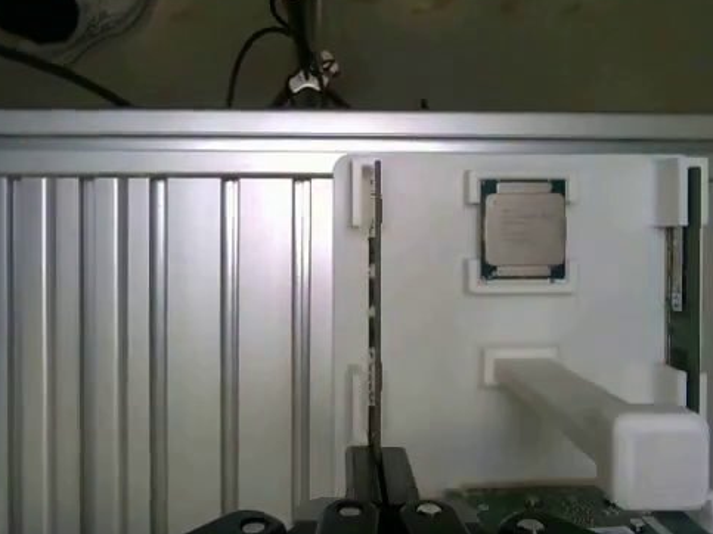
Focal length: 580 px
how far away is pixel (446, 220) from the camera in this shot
31.6 cm.

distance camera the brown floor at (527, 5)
117.8 cm.

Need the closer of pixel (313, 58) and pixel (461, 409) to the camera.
Pixel (461, 409).

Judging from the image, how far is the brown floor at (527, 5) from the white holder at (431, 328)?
107.7 cm.

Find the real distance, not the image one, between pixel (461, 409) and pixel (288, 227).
13.7 cm.

